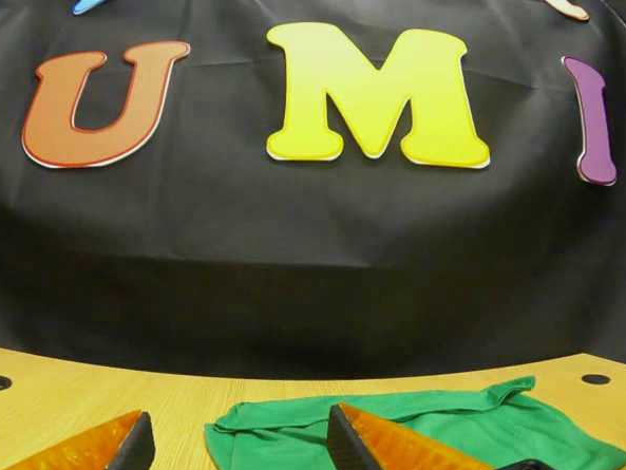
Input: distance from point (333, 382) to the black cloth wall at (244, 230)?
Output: 26.3 cm
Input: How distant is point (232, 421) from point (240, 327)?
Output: 17.8 cm
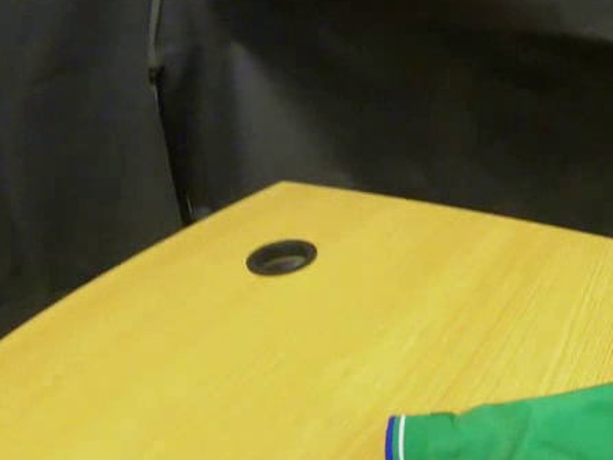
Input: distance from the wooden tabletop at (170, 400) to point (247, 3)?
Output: 50.4 cm
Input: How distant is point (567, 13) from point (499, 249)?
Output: 23.5 cm
